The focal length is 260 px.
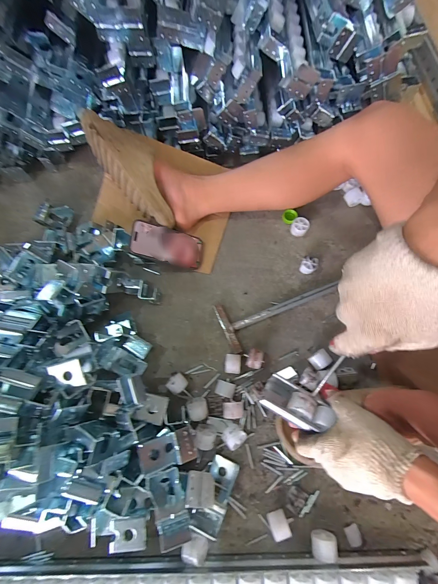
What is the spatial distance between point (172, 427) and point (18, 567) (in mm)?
305

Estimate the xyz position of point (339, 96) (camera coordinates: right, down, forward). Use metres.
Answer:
(0.257, -0.419, 0.557)

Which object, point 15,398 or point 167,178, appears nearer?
point 15,398

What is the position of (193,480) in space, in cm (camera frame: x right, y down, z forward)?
(-3.9, 28.9, 39.8)

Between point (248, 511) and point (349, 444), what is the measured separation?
245mm

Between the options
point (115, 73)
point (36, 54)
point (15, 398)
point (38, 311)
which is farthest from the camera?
point (36, 54)

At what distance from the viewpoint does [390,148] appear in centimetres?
44.2

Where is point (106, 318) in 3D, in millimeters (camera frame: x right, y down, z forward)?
(-230, 53, 531)

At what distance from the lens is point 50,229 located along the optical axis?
61.4 cm

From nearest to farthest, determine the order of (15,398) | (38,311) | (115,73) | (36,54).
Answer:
(15,398)
(38,311)
(115,73)
(36,54)

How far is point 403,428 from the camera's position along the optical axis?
1.193ft

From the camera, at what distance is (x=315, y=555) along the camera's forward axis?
0.394 meters

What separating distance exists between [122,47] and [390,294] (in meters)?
0.687

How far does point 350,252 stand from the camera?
556 mm

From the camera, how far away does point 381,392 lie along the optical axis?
411mm

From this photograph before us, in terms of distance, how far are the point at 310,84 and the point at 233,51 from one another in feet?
0.568

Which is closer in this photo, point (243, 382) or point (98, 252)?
point (243, 382)

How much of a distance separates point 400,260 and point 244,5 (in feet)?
1.965

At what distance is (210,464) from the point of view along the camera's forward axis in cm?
45.2

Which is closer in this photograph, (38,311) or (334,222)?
(38,311)

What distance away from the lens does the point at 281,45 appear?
496 millimetres

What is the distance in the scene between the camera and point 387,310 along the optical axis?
20.0cm

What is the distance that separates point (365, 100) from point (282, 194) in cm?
27.7
